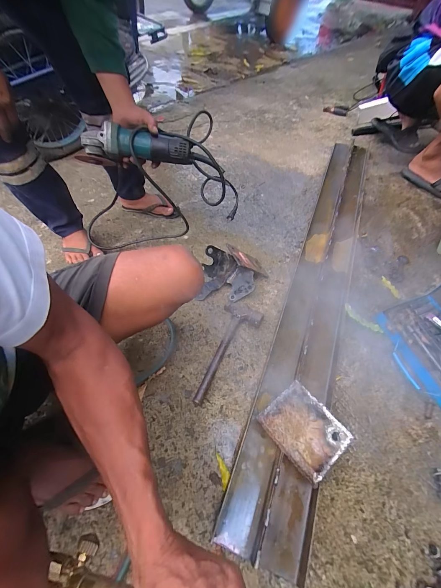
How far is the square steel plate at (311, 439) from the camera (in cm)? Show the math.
Opposite edges: (272, 400), (333, 465)
True size ≈ 17.3 cm
Size in the image = √((333 - 272)² + (465 - 400)²) = 89 px
Focal length ≈ 260 px
Depth = focal length × true size / size in the image = 260 × 17.3 / 89 = 50.5 cm
